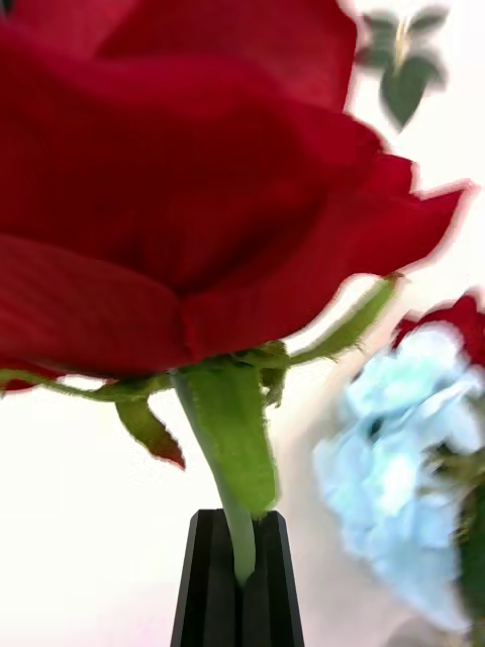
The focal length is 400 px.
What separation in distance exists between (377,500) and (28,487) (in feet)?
0.757

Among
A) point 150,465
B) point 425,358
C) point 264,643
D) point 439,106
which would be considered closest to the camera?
point 264,643

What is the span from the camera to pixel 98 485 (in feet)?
0.909

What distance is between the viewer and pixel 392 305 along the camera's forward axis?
35.4cm

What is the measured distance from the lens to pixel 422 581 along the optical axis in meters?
0.235

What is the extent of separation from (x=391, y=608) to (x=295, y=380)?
0.179m

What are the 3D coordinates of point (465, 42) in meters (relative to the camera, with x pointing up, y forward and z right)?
(0.334, 0.466, 0.267)

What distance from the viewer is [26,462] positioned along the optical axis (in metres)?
0.273

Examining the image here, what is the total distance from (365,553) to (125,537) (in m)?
0.162

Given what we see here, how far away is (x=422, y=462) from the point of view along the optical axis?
0.242 meters

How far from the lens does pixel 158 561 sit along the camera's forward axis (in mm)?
270

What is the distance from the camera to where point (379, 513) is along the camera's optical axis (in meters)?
0.241

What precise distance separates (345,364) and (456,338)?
92 millimetres

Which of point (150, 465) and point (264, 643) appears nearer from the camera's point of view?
point (264, 643)

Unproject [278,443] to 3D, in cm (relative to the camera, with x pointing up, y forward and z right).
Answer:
(-9.2, 30.5, 2.9)

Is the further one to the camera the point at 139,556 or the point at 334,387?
the point at 334,387

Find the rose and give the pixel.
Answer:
(182, 182)

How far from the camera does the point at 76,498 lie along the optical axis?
272 mm
